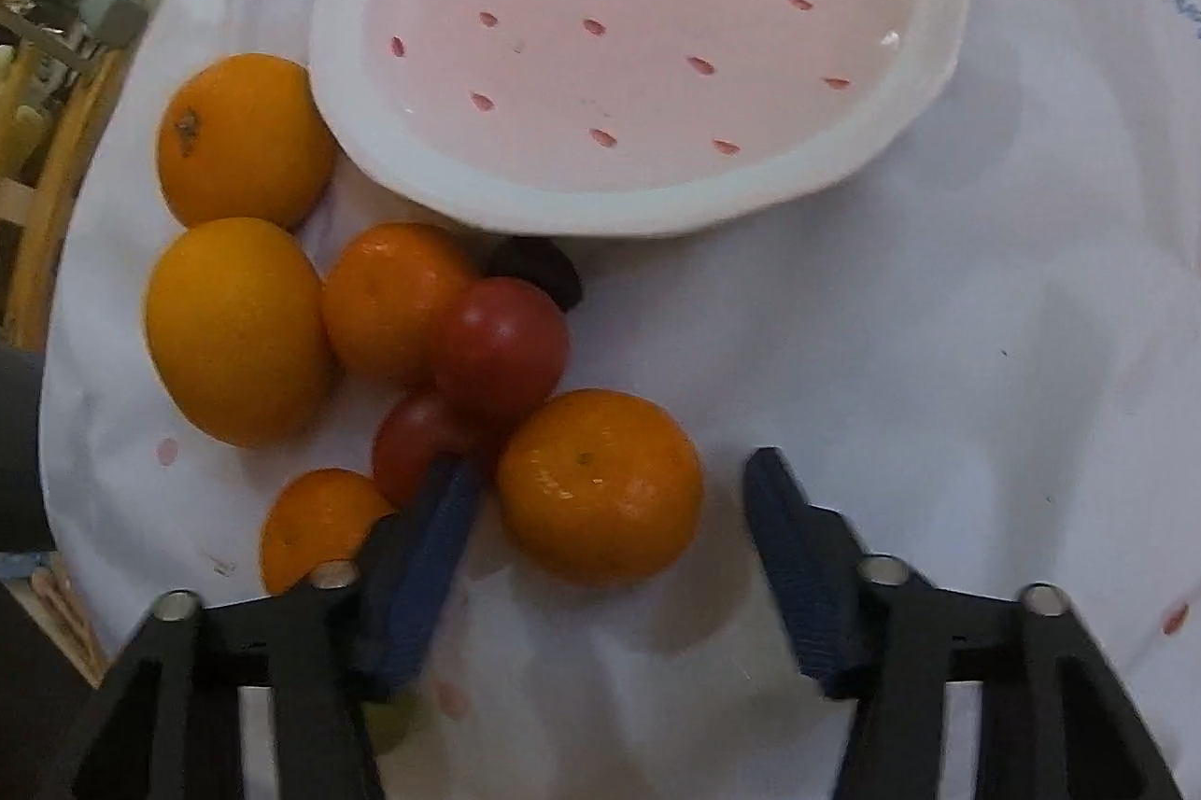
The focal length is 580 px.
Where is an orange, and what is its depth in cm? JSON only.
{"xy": [598, 480], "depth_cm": 10.6}
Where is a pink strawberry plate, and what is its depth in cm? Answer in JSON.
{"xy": [644, 8], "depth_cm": 16.0}
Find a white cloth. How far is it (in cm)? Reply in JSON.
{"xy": [1076, 337], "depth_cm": 10.6}
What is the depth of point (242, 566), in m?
0.134
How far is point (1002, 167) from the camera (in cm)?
12.1
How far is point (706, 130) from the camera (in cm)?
14.3
